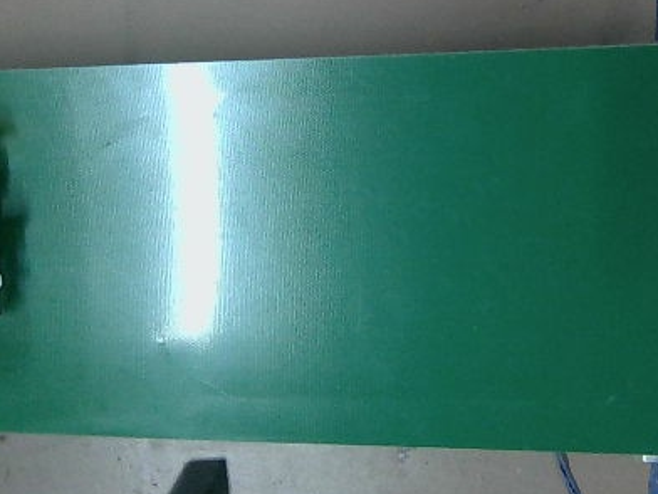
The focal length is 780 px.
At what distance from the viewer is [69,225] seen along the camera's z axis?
1.091 feet

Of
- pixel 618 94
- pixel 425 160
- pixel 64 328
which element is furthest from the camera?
pixel 64 328

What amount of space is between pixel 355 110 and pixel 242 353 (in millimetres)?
106

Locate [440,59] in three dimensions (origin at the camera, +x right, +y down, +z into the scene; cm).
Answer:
(4.2, -7.0, 28.6)

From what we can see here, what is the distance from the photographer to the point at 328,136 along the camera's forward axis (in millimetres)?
301

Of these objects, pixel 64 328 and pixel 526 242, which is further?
pixel 64 328

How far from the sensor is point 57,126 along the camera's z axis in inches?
12.92

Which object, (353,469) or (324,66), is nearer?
(324,66)

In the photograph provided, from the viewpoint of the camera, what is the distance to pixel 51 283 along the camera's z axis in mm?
338

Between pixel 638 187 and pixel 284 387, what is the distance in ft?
0.512

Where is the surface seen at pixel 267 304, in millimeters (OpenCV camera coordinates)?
(-24, 23, 315)

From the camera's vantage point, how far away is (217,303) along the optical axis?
1.049 feet

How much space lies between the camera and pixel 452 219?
0.963 feet

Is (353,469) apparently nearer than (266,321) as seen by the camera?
No

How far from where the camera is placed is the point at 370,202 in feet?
0.985

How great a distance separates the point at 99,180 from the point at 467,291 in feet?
0.509

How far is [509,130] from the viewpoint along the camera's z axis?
0.931 ft

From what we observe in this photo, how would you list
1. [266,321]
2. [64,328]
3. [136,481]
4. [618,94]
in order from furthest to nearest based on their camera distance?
[136,481]
[64,328]
[266,321]
[618,94]

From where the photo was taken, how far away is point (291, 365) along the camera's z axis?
314 mm

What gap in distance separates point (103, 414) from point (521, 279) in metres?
0.178

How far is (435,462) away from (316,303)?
0.396 ft

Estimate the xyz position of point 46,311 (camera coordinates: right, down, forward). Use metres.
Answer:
(-0.117, 0.026, 0.339)

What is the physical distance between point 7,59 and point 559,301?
29.7 centimetres
